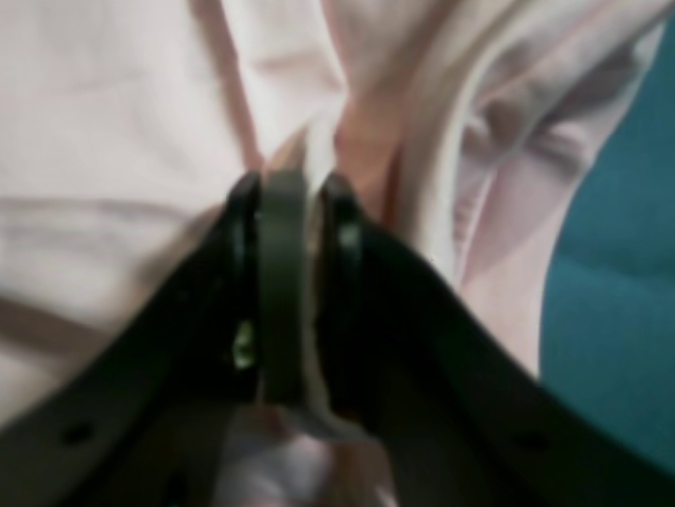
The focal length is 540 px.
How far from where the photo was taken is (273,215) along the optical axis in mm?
95

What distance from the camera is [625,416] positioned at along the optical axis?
14.3 cm

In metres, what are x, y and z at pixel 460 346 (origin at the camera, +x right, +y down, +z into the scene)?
(0.016, 0.012, 0.073)

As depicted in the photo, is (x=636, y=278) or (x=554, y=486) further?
(x=636, y=278)

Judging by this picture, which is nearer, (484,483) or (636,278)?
(484,483)

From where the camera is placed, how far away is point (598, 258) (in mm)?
146

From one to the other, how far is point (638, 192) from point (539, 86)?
49 mm

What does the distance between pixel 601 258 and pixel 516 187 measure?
3.1cm

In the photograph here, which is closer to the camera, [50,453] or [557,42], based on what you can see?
[50,453]

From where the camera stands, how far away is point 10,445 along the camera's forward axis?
0.054 meters

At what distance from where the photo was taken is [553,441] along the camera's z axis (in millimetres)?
59

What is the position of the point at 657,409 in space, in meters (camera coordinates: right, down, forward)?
(0.081, 0.039, 0.143)

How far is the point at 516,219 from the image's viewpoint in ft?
0.453

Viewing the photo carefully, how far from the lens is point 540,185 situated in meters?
0.138

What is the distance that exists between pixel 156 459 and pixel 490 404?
4.0 centimetres

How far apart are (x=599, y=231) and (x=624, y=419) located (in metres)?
0.048

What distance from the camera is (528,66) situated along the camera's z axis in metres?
0.119

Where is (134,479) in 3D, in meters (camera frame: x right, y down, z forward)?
(-0.022, 0.025, 0.059)

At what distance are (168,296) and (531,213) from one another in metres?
0.095

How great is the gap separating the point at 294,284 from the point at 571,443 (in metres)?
0.050

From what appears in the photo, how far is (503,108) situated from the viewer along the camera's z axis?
12.0 cm
